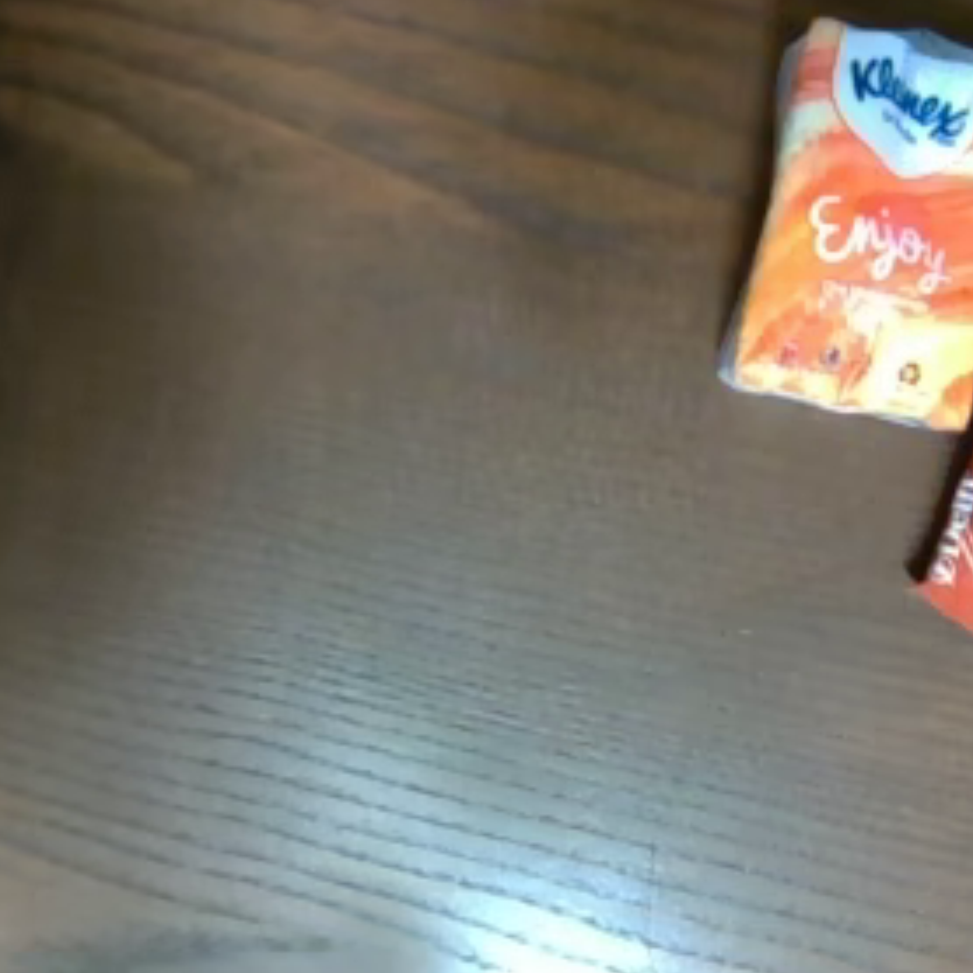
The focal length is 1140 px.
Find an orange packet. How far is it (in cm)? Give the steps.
Location: (908, 113)
Opposite edges: (847, 409), (925, 32)
Span in pixels = sqrt((925 - 847)^2 + (409 - 32)^2) = 385 px
True span: about 7.6 cm
Distance from the camera = focal length * true span / span in pixels = 1140 * 7.6 / 385 = 22.5 cm
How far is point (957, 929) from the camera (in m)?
0.278
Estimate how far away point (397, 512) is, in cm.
27.5
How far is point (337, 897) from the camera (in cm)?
29.1
